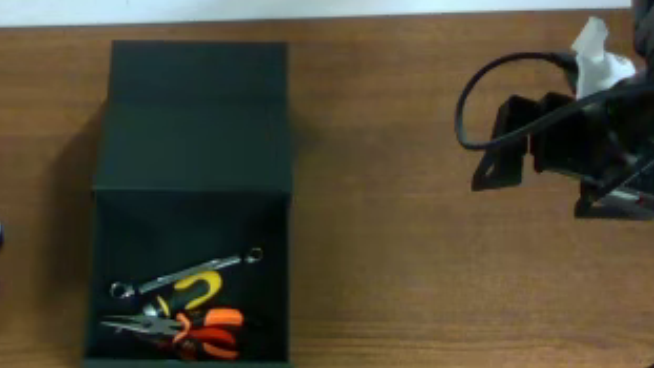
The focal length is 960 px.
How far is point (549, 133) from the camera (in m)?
0.718
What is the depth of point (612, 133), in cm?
68.4
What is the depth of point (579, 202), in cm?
82.5
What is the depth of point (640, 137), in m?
0.670
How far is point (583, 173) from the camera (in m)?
0.717
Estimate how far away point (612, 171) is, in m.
0.711
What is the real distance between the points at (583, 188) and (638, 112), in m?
0.091
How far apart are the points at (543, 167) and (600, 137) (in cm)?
4.3
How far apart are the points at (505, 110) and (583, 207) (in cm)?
13.6
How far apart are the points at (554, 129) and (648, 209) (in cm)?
10.7
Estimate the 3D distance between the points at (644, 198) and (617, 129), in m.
0.083
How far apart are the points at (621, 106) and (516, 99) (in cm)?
9.0
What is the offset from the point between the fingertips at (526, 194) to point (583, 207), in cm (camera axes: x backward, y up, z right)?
0.3, -1.1, 4.7
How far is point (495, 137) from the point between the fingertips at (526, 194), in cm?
7.7
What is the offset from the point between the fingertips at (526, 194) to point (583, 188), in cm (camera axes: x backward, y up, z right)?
8.0, -0.5, 1.6
